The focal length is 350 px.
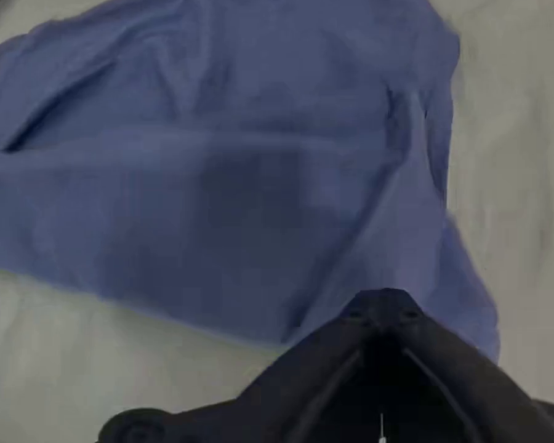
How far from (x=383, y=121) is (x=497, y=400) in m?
0.179

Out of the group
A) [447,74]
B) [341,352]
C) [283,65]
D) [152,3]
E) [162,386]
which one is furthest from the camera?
[152,3]

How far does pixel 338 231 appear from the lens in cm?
18.1

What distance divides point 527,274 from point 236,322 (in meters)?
0.153

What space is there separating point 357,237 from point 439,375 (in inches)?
4.46

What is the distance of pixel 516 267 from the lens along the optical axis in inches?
5.97

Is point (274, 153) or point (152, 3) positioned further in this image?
point (152, 3)

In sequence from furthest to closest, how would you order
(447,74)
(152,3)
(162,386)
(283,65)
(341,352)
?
(152,3) > (283,65) > (447,74) > (162,386) > (341,352)

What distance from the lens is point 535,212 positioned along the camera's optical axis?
0.158 meters

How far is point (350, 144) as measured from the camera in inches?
7.87

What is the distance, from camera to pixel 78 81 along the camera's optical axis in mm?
300

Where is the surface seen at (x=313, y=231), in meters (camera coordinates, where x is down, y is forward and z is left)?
(0.005, 0.185, -0.019)

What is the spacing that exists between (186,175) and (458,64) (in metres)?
0.206

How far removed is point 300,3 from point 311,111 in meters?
0.130

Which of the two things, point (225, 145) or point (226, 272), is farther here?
point (225, 145)

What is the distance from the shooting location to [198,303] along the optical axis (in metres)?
0.189

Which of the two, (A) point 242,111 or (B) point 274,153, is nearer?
(B) point 274,153

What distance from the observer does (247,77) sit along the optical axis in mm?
245

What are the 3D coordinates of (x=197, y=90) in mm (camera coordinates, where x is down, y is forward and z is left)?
(-95, 252, 64)

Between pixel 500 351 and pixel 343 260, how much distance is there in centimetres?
9.0

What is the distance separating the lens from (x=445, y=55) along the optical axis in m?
0.213

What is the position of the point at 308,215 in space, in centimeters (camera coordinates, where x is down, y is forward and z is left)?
(-0.3, 18.9, -1.7)

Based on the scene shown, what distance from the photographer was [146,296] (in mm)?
200
